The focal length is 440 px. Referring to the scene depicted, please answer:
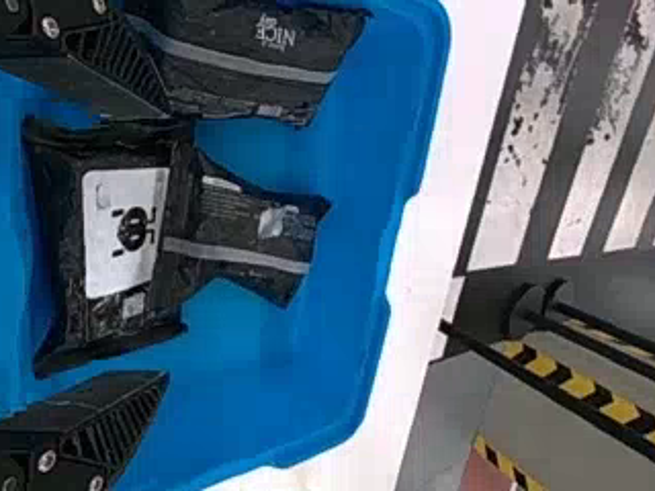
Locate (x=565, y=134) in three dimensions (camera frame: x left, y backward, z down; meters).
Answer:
(-1.109, -2.037, -0.520)

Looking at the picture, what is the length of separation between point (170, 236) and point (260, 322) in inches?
5.50

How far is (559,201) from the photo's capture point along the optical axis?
2.224 metres

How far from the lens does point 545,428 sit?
2.250 meters

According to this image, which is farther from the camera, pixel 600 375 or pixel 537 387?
pixel 600 375

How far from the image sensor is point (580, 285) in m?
2.783

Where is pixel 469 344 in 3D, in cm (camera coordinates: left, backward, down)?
(-54.9, -170.2, 38.3)

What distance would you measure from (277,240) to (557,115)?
6.709ft

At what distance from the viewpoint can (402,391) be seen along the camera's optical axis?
519 mm

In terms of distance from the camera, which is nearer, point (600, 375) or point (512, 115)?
point (512, 115)

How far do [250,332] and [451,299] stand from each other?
1.706 metres

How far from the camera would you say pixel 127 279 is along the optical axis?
24.0 cm

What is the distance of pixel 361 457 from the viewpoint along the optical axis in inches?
20.23

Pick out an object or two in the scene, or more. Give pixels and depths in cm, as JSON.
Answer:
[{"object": "white-labelled black packet", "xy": [125, 236], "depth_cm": 22.8}]

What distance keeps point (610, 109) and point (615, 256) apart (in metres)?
1.196

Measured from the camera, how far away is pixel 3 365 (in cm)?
19.3

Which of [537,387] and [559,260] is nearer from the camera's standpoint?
[537,387]

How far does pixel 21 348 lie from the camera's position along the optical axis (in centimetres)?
20.1
